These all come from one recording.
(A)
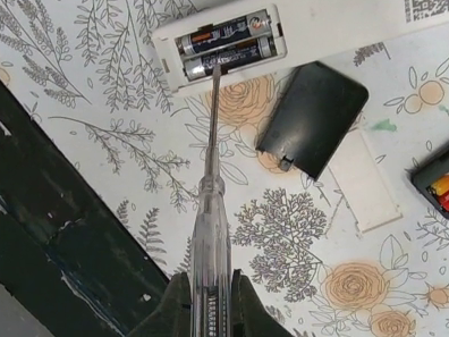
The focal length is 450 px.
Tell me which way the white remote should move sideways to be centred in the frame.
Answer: left
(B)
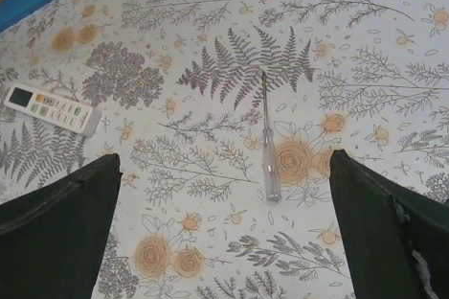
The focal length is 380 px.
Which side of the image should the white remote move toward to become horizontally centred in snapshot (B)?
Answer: right
